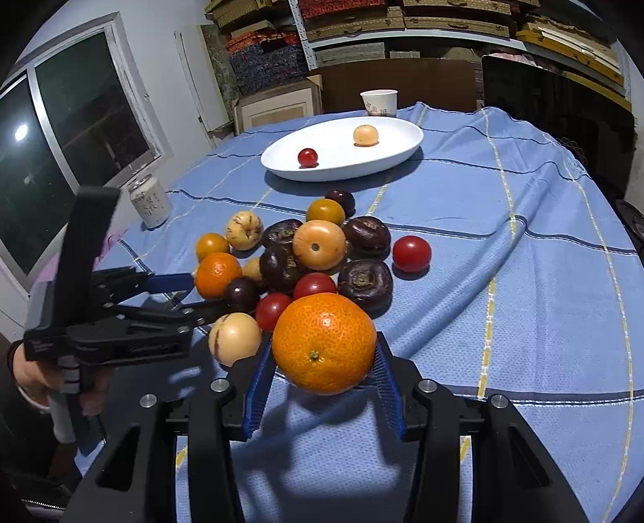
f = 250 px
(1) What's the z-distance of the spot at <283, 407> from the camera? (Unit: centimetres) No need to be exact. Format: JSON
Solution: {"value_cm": 14}
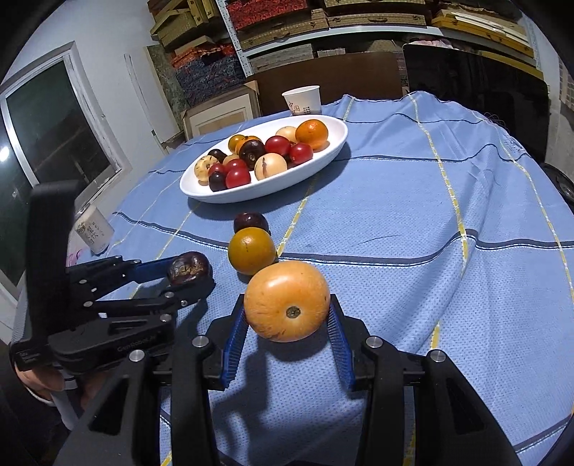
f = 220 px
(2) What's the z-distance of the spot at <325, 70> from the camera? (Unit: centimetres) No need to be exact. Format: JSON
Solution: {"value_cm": 92}
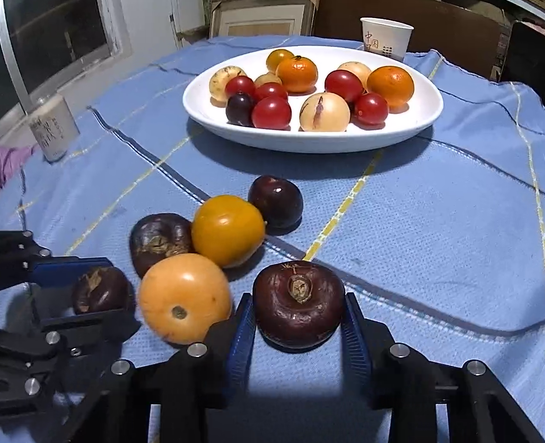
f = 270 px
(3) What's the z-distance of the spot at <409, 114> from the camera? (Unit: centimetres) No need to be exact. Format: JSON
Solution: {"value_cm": 22}
